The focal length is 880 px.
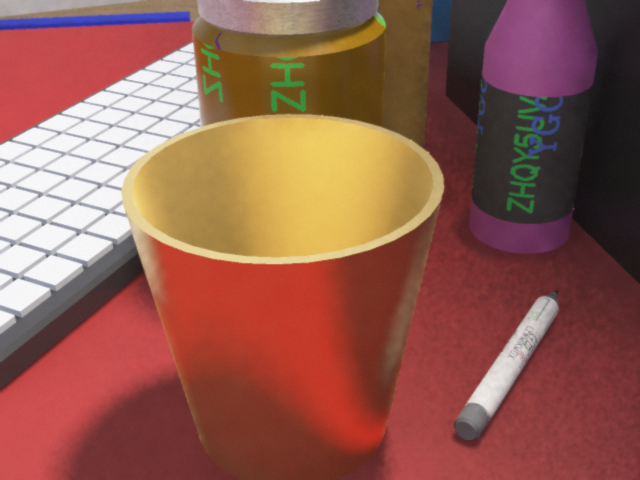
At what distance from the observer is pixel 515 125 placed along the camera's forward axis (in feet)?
1.17

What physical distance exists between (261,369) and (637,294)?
0.19 meters

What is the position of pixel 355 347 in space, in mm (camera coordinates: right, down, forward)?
(10, 29, 238)

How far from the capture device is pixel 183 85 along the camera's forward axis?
1.706 feet

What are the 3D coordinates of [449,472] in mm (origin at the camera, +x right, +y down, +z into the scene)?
(41, 73, 275)

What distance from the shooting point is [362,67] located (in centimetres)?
31.5

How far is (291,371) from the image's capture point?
0.24 meters

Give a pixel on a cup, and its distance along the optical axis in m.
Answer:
[286, 324], 0.225 m

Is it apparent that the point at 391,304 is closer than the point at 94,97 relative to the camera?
Yes

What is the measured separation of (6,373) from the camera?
31.0cm

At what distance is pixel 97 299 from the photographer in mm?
348

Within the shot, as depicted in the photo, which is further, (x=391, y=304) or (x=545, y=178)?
(x=545, y=178)

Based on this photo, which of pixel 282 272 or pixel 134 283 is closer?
pixel 282 272

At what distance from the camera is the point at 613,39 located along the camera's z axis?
35.6cm

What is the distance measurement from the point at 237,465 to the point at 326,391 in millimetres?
46

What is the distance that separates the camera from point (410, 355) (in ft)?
1.07

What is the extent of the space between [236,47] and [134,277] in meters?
0.12

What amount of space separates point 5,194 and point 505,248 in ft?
0.75
